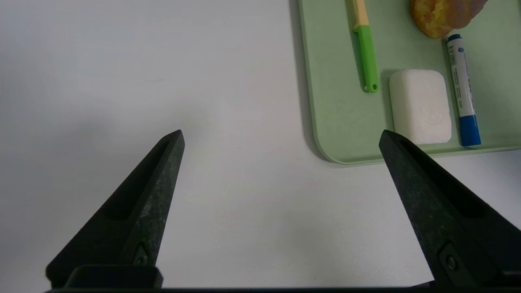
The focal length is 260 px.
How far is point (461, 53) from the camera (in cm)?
33.0
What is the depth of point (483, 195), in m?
0.337
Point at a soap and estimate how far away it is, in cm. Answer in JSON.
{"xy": [420, 106], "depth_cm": 28.7}
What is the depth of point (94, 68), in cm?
22.8
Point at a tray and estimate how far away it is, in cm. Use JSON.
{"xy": [342, 119], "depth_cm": 28.8}
